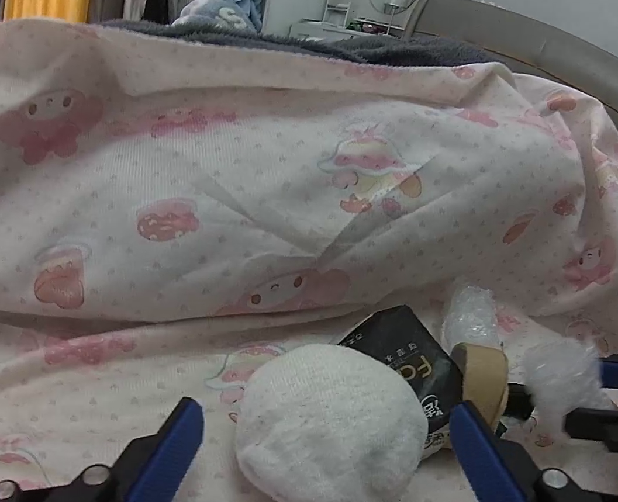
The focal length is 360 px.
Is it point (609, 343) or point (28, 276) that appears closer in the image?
point (28, 276)

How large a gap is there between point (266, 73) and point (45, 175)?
0.140 m

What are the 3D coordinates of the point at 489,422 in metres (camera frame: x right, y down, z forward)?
(0.074, 0.068, 0.121)

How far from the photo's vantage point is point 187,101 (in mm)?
199

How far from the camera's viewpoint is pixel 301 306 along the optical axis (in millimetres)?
188

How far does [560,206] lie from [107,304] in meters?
0.305

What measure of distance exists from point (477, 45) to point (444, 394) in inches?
75.69

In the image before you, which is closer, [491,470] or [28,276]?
[491,470]

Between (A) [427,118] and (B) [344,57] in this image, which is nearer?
(A) [427,118]

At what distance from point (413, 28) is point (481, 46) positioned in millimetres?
406

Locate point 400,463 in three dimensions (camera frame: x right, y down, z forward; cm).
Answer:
(3.0, 6.8, 9.9)

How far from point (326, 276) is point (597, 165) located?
0.810ft

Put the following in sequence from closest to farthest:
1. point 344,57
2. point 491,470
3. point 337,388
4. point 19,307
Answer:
point 491,470 < point 337,388 < point 19,307 < point 344,57

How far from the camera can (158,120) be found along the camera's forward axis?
19.1 centimetres

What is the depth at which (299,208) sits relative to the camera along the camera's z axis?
17.3 cm

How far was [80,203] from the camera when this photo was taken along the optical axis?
0.155 metres

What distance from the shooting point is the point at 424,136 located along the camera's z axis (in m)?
0.198

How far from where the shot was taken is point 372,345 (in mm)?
170

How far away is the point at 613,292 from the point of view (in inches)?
8.43

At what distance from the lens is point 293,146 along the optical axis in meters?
0.183

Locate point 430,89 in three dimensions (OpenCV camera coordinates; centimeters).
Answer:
(8.3, -11.7, 22.6)

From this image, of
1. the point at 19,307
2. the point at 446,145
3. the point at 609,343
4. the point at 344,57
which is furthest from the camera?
the point at 344,57

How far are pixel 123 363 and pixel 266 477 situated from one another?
0.315ft
